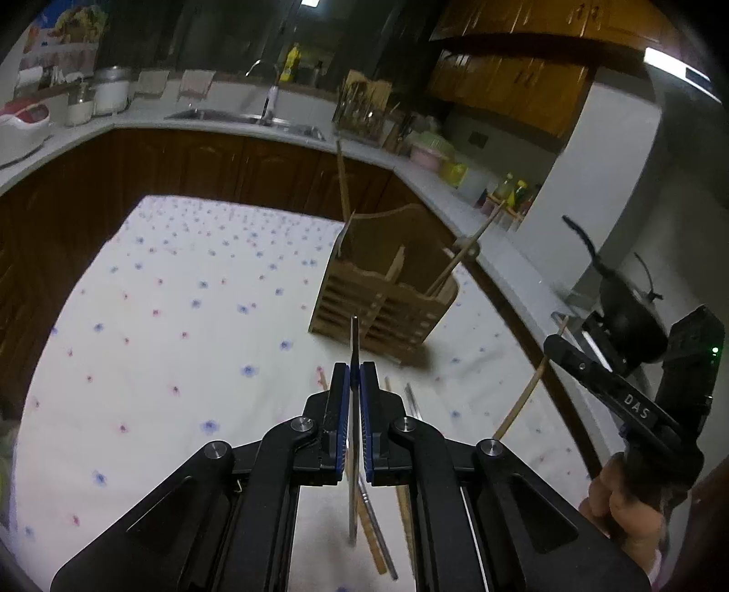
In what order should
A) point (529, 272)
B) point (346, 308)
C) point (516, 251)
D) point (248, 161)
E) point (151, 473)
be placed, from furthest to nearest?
point (248, 161) > point (516, 251) > point (529, 272) > point (346, 308) > point (151, 473)

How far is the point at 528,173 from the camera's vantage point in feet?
3.57

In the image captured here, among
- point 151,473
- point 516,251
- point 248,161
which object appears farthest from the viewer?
point 248,161

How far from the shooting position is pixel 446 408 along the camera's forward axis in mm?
339

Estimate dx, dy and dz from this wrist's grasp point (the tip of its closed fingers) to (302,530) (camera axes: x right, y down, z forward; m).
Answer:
(-0.042, 0.167, 0.050)

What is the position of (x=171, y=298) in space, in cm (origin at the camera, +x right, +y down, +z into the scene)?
(-23.6, -0.1, 31.6)

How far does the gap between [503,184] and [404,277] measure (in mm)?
1158

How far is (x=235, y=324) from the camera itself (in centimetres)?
33.1

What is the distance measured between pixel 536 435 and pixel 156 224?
750mm

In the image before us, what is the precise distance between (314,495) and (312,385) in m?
0.13

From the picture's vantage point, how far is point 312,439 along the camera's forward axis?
70 mm

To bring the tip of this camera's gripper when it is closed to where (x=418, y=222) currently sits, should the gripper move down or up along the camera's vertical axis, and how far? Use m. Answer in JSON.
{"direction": "up", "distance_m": 0.127}

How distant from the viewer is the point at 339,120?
1365 millimetres

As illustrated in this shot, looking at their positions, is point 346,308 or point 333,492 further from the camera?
point 346,308

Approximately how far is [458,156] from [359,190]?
83.2 centimetres

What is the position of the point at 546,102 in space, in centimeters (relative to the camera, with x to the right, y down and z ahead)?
(74.8, -75.3, 67.6)

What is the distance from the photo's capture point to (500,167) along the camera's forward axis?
1.27m

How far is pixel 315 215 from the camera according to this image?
136.5 centimetres

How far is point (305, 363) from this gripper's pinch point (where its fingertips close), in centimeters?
20.6

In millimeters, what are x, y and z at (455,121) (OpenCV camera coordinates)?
(753, -1279, 1628)

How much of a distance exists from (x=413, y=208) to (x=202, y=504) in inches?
12.99

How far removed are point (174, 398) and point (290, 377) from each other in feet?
0.43

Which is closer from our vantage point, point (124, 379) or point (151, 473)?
point (151, 473)

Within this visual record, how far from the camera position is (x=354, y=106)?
4.292ft

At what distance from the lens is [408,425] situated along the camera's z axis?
0.234 feet

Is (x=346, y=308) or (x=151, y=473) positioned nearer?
(x=151, y=473)

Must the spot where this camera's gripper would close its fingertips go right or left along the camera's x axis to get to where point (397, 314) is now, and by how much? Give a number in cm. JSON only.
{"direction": "right", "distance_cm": 5.4}
